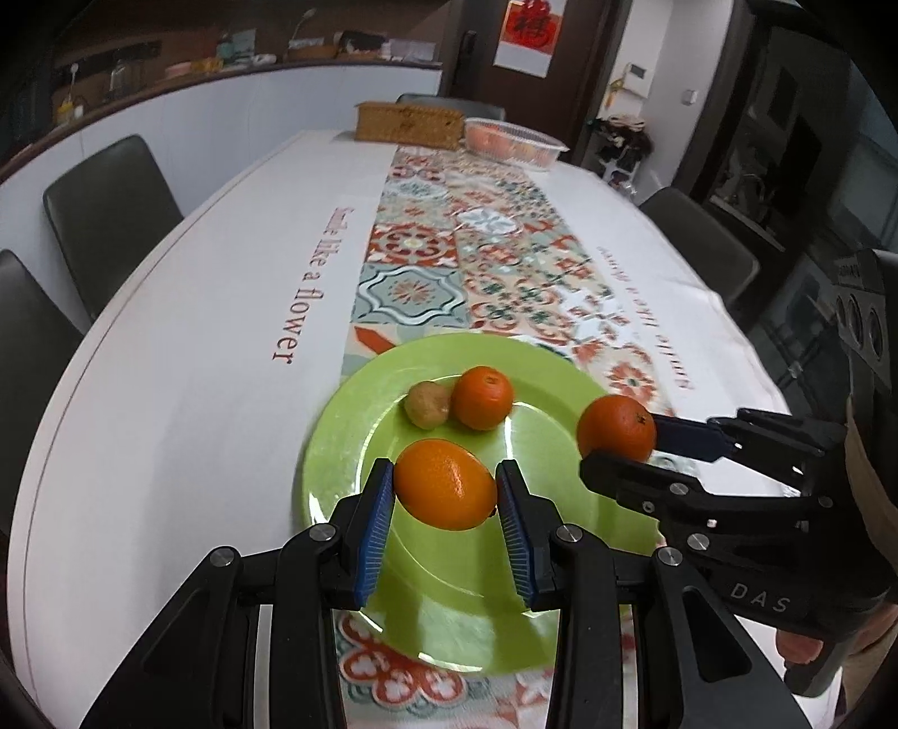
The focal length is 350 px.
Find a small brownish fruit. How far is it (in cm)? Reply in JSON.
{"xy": [428, 404], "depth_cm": 19.9}
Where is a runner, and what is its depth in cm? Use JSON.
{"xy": [483, 236], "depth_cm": 40.2}
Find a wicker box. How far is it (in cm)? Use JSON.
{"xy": [410, 125], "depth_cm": 63.9}
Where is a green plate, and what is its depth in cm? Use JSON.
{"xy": [496, 617], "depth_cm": 14.3}
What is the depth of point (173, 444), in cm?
17.5
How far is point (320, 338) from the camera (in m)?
0.253
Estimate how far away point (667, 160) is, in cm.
129.1
